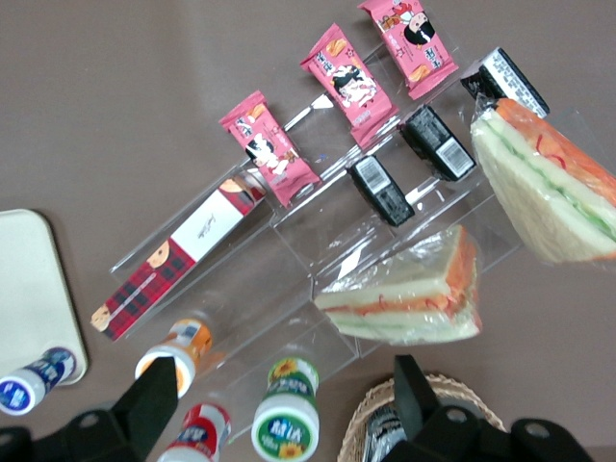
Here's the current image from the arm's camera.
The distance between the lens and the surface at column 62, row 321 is 54.2 cm.
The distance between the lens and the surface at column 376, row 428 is 46.6 cm.
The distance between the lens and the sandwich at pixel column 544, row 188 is 26.5 cm.
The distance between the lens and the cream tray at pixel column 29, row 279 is 53.3 cm.
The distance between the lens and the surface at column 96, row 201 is 50.9 cm.
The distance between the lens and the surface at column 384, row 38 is 39.4 cm.
